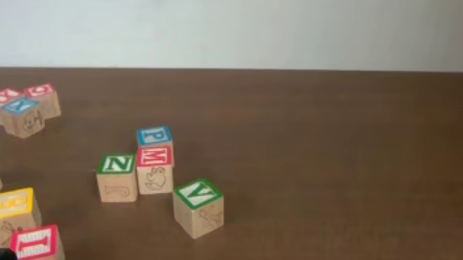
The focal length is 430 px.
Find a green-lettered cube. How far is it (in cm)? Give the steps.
Location: (119, 168)
Edge pixels: (115, 155), (118, 202)
Size in pixels = √((118 − 115)² + (202 − 155)²) = 47 px
True size ≈ 4.1 cm
Depth = focal length × true size / size in pixels = 430 × 4.1 / 47 = 37.5 cm
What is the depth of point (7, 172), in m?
0.41
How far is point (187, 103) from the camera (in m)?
0.54
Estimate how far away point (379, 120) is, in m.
0.51
